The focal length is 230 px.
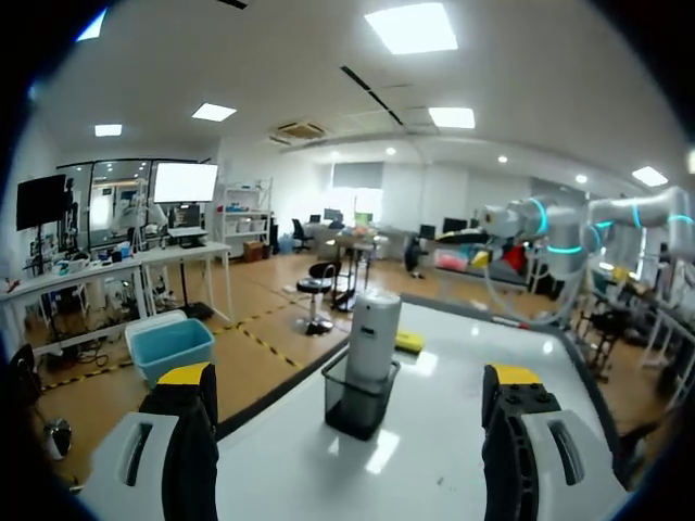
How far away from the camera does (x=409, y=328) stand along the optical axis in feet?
1.93

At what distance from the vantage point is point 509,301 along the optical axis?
1.33m

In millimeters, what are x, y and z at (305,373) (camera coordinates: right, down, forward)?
(-87, 193, 385)

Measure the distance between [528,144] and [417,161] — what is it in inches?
96.71

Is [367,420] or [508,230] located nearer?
[367,420]

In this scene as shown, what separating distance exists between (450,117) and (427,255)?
2983mm

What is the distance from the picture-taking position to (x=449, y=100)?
2084 millimetres

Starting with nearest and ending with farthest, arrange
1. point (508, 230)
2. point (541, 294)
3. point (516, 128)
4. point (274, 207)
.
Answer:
point (508, 230) → point (516, 128) → point (541, 294) → point (274, 207)

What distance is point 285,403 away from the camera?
0.976ft

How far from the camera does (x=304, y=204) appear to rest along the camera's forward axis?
570.1cm

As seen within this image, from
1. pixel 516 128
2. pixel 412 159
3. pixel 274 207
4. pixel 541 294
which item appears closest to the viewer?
pixel 516 128

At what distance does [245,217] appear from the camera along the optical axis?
4410mm

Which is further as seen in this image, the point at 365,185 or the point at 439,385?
the point at 365,185

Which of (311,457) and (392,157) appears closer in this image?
(311,457)

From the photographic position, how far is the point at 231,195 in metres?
4.18

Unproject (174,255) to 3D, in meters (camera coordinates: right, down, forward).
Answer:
(-1.277, -0.093, 1.281)

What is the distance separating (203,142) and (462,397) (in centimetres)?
562.8

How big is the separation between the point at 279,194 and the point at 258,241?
4.235 ft

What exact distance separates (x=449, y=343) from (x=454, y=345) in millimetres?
16

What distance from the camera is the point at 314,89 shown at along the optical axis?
2.18 metres

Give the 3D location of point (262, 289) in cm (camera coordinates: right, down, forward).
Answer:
(-120.5, 27.6, 288.8)

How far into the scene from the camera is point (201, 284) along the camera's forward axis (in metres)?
2.85

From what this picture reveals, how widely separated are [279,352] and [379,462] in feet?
5.25
